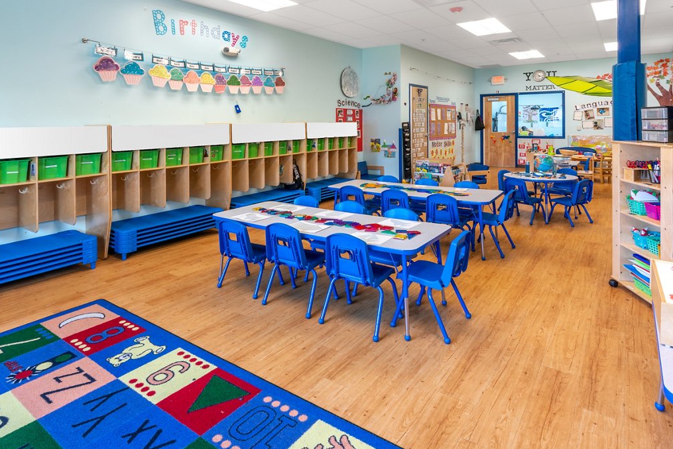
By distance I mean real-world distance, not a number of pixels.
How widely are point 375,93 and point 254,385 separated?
318 inches

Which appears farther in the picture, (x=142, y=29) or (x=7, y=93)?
(x=142, y=29)

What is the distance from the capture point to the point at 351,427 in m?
2.35

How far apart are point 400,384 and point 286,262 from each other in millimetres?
1422

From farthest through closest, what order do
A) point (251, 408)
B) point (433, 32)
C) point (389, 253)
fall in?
point (433, 32) > point (389, 253) > point (251, 408)

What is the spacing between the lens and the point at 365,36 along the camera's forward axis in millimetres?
8400

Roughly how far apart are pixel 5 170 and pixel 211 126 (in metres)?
2.44

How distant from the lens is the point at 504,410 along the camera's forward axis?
2509 mm

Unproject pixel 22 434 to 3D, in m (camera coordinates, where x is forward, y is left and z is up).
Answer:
(2.25, 1.54, -1.03)

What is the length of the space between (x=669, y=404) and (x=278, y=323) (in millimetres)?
2435

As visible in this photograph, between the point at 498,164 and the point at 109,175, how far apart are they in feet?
39.3

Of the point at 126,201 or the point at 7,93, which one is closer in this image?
the point at 7,93

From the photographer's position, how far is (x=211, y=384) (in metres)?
2.69

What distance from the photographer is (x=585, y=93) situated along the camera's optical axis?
1227 cm

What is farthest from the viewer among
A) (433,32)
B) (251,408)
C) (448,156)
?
(448,156)

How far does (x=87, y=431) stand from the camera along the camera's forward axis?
228cm

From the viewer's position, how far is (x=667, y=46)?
399 inches

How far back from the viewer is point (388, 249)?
3.20m

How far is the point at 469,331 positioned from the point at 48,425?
2.66m

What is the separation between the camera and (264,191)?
7591 mm

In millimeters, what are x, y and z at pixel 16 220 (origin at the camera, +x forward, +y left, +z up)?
(4737, 3359, 45)

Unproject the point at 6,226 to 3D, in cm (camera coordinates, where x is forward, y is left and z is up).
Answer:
(466, 341, -2)

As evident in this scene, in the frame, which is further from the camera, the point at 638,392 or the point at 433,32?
the point at 433,32
